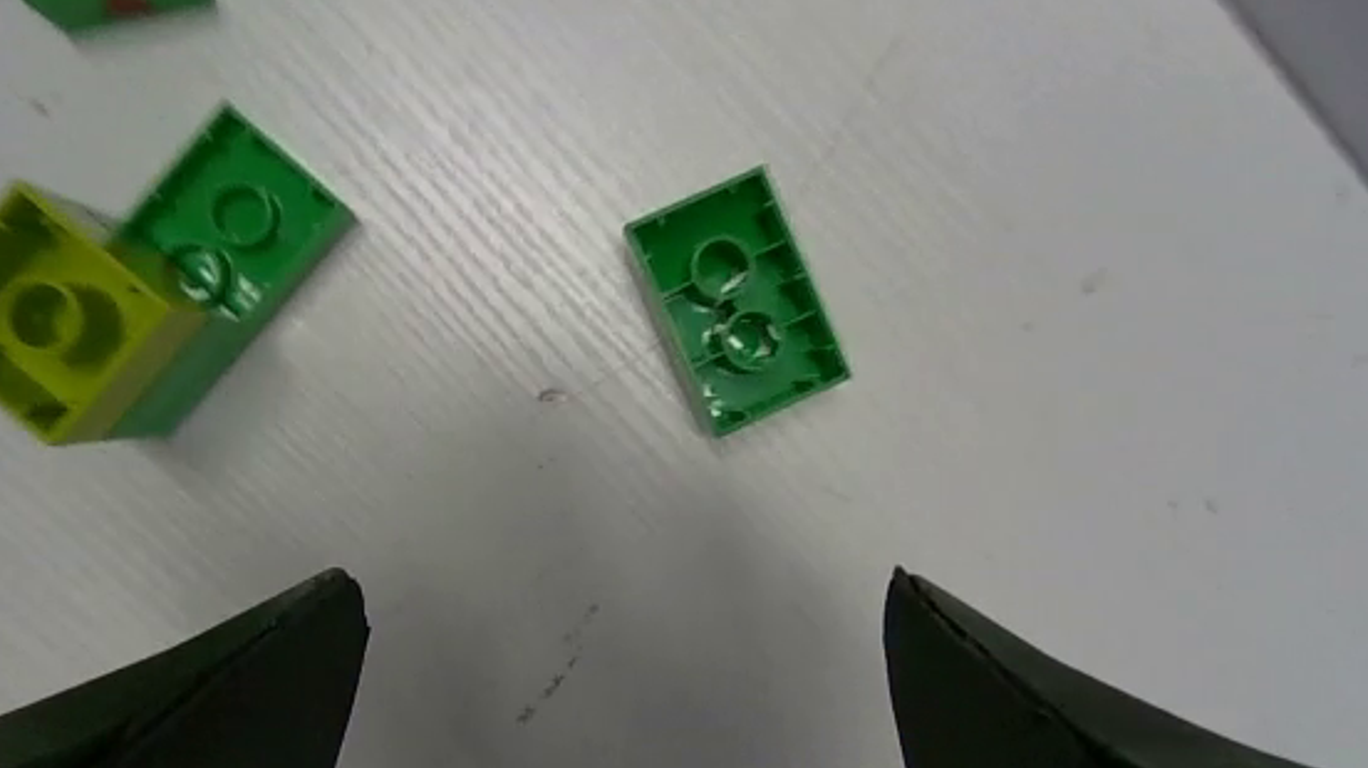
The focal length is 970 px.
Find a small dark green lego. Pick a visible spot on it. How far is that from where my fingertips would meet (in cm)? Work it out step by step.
Where the fingertips would meet: at (621, 593), depth ~ 14.9 cm
Small dark green lego: at (729, 286), depth ~ 20.5 cm
Ahead = object depth - fingertip depth = 20.5 - 14.9 = 5.6 cm
Right of the fingertips ~ 2.0 cm
Down from the fingertips ~ -5.9 cm
Total distance = sqrt(ahead**2 + right**2 + down**2) = sqrt(5.6**2 + 2.0**2 + (-5.9)**2) = 8.4 cm
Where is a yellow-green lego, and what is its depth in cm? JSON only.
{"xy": [58, 323], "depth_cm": 16.7}
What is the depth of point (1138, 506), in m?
0.236
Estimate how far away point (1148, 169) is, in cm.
22.7
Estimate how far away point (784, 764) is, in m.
0.234
